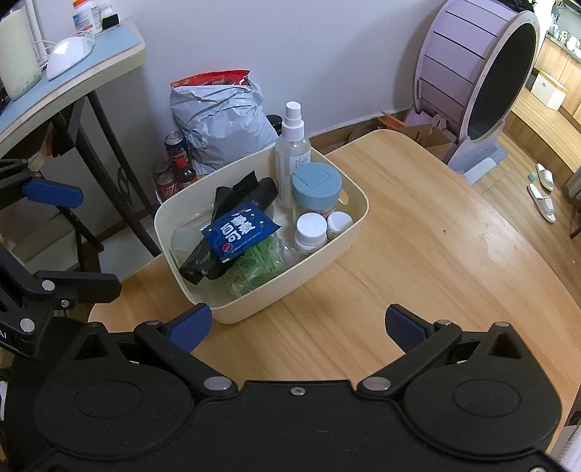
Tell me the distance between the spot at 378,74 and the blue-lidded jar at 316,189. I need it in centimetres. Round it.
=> 102 cm.
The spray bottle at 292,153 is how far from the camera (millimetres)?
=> 266 mm.
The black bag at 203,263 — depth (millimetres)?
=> 244 mm.
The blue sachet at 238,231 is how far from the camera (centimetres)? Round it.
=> 26 cm.
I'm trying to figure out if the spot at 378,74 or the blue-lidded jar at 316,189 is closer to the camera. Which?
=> The blue-lidded jar at 316,189.
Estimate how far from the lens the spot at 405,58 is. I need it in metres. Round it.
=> 0.94 m.
